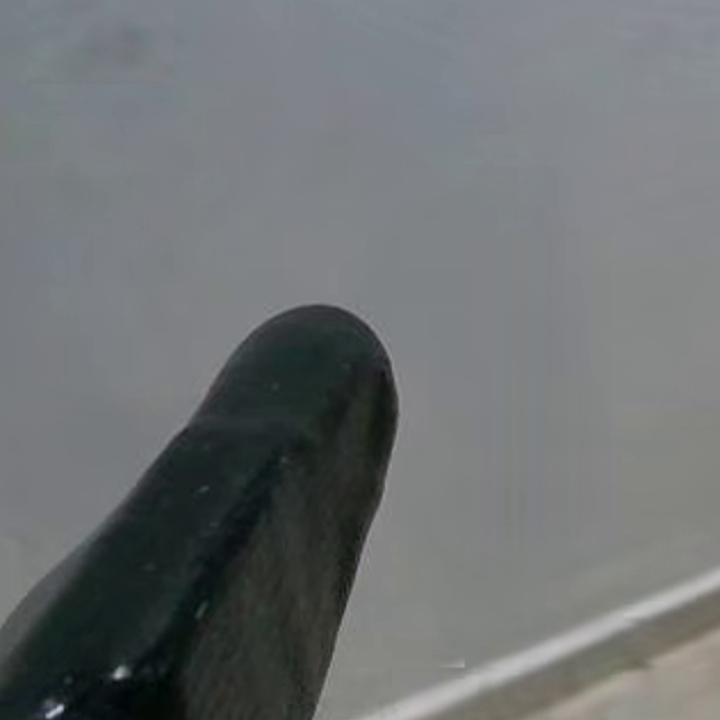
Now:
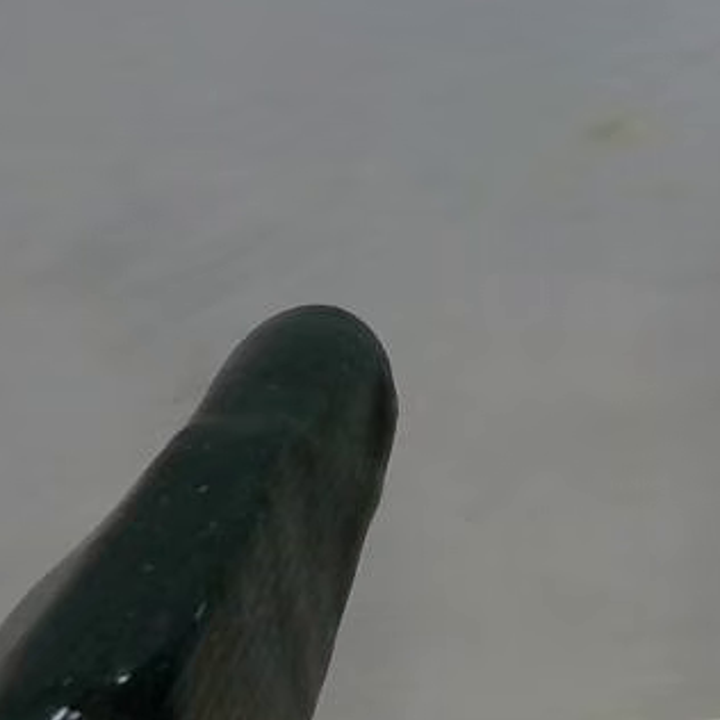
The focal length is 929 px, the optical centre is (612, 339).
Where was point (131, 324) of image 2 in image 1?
out of view
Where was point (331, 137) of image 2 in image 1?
out of view
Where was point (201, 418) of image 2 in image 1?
on the gripper
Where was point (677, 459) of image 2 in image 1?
hidden
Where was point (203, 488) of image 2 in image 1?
on the gripper
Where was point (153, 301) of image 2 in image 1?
out of view
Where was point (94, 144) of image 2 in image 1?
out of view
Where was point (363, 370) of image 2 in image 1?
on the gripper
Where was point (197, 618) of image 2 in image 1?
on the gripper
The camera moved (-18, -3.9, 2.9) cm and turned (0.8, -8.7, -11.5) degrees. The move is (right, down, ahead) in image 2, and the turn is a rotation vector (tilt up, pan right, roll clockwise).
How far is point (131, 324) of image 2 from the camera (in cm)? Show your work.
Same point in image 1: out of view, so can't triangulate
Estimated depth ≈ 38.9 cm
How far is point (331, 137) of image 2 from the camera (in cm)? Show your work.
Same point in image 1: out of view, so can't triangulate
Estimated depth ≈ 35.6 cm
